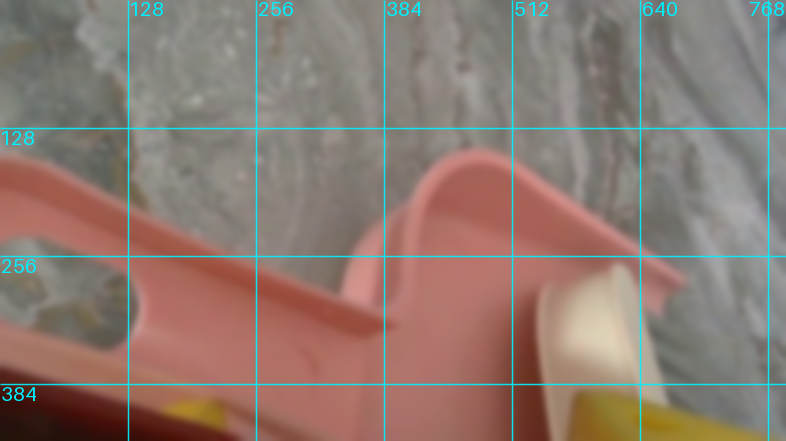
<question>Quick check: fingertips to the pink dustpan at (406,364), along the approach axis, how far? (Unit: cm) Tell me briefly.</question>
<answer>About 5.1cm.</answer>
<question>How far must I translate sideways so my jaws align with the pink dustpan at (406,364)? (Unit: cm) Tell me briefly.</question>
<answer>0.3cm to the right, more or less.</answer>
